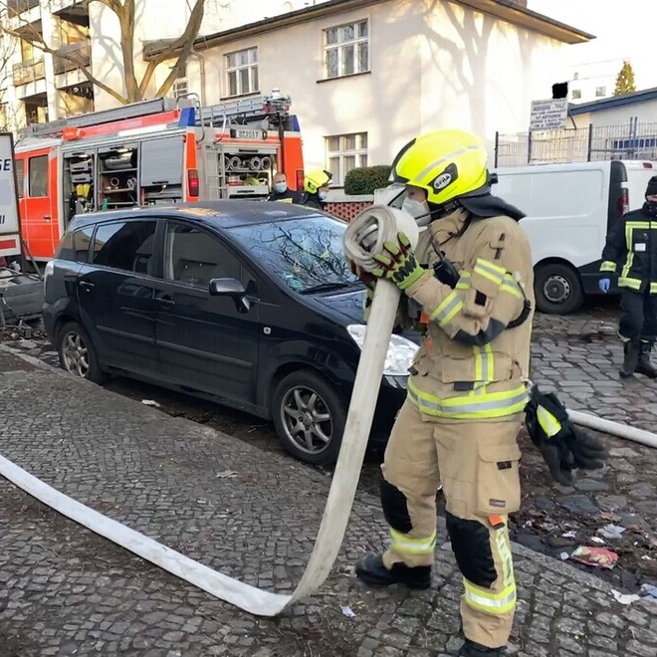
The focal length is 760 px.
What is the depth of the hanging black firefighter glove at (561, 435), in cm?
259.6
